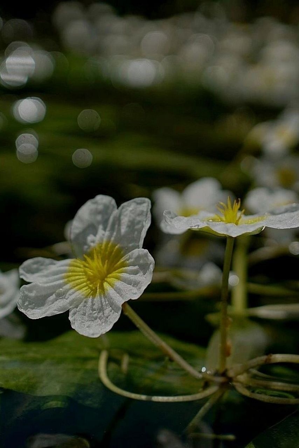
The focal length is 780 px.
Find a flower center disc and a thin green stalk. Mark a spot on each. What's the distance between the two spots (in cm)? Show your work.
Flower center disc: at (97, 270), depth ≈ 13.6 cm
Thin green stalk: at (224, 306), depth ≈ 13.3 cm
Gap across the image ≈ 2.3 cm
Depth gap = 13.6 − 13.3 = 0.3 cm
Distance = √(gap across the image² + depth gap²) = √(2.3² + 0.3²) = 2.3 cm
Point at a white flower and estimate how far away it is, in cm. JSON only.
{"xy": [92, 267], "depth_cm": 13.6}
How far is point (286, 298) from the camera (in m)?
0.179
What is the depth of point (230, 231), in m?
0.127
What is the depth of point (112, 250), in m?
0.138
